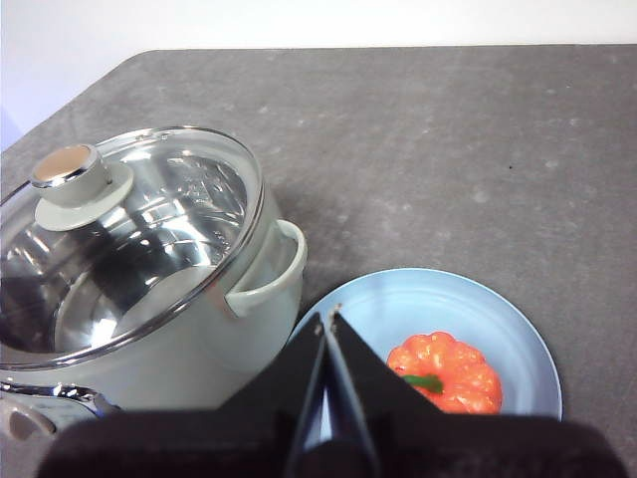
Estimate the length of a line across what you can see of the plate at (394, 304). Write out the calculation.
Physical size ≈ 17.6 cm
Edges: (334, 290), (557, 372)
Size in the image = sqrt((557 - 334)^2 + (372 - 290)^2) = 238 px
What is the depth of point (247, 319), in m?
0.30
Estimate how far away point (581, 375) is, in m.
0.32
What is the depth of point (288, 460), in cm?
7.1
